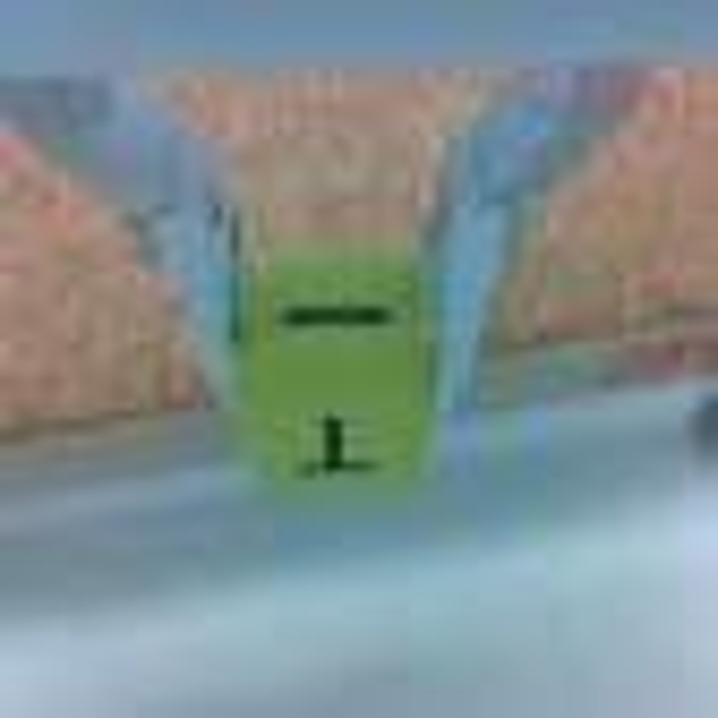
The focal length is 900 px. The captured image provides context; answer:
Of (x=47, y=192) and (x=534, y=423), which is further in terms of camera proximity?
(x=534, y=423)

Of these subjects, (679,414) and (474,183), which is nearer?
(474,183)

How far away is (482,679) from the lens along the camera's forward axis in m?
0.304

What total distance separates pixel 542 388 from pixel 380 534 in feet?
0.337

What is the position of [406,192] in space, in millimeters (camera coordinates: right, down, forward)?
(11, -50, 267)

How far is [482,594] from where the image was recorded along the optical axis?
0.319 meters

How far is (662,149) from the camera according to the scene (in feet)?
0.885

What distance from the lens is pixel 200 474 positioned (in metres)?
0.311

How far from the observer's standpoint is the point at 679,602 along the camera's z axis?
0.313 metres

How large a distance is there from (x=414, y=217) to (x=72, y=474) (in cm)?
12.2

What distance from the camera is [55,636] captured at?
1.043ft

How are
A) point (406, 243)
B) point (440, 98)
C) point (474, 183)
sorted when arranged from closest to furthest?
1. point (474, 183)
2. point (406, 243)
3. point (440, 98)

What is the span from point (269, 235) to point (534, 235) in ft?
0.250

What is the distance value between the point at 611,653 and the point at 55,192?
23.4cm

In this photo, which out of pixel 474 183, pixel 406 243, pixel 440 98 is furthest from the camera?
pixel 440 98

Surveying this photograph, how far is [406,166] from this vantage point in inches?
10.70

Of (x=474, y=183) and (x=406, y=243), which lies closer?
(x=474, y=183)

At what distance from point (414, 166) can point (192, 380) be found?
0.309 feet

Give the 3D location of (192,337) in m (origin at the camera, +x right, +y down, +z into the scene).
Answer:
(-0.048, -0.006, 0.245)

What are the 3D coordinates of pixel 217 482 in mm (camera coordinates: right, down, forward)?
(-53, 44, 322)

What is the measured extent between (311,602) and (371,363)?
0.163 meters

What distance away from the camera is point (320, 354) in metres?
0.183

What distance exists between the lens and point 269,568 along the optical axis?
32.6 cm
